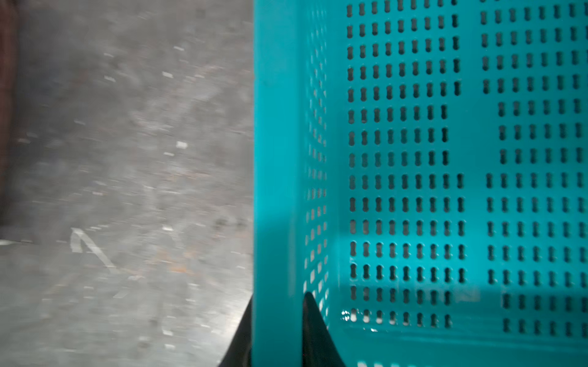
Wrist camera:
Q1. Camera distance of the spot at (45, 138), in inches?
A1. 9.3in or so.

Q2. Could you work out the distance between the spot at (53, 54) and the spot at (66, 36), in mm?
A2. I'd say 26mm.

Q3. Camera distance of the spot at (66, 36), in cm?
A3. Maybe 23.4cm.

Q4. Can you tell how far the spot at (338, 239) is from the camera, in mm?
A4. It's 155mm away.

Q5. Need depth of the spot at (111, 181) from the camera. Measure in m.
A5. About 0.217m.

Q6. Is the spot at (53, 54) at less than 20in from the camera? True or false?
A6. true

